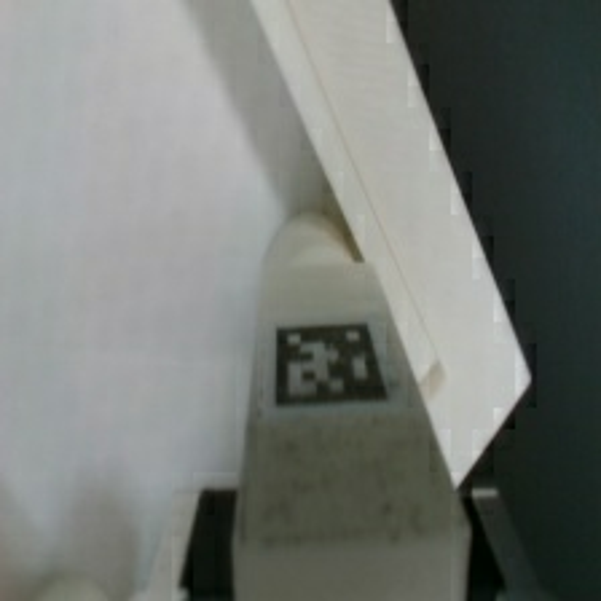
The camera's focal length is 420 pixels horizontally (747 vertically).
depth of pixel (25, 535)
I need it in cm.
About 15.0 centimetres.
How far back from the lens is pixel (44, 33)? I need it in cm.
About 12.5 centimetres.
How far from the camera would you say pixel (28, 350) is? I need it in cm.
About 13.9 centimetres.
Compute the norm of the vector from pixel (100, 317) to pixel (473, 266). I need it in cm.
About 11.7 centimetres.
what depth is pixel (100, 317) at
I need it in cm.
About 14.0 centimetres.
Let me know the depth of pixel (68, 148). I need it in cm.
About 13.0 centimetres.
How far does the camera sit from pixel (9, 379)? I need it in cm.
About 14.0 centimetres.
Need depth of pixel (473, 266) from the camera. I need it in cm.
About 12.2 centimetres.
